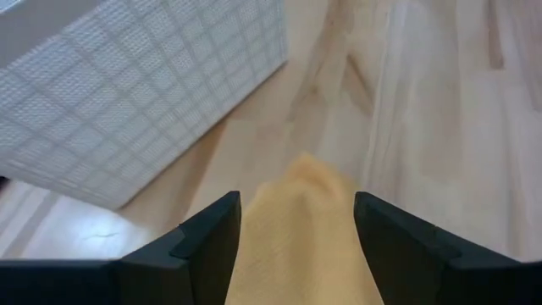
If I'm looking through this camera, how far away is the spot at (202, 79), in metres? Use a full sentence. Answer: In this image, the depth of the spot at (202, 79) is roughly 0.304 metres.
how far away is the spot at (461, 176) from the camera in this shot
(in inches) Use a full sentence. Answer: Measured from the camera, the spot at (461, 176) is 10.7 inches away.
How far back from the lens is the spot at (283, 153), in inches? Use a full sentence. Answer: The estimated depth of the spot at (283, 153) from the camera is 13.1 inches.
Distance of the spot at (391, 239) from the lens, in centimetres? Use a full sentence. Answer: In this image, the depth of the spot at (391, 239) is roughly 7.8 centimetres.
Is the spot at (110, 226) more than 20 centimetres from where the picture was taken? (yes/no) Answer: yes
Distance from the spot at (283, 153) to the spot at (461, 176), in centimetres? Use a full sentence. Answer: A straight line from the spot at (461, 176) to the spot at (283, 153) would be 18.7 centimetres long.
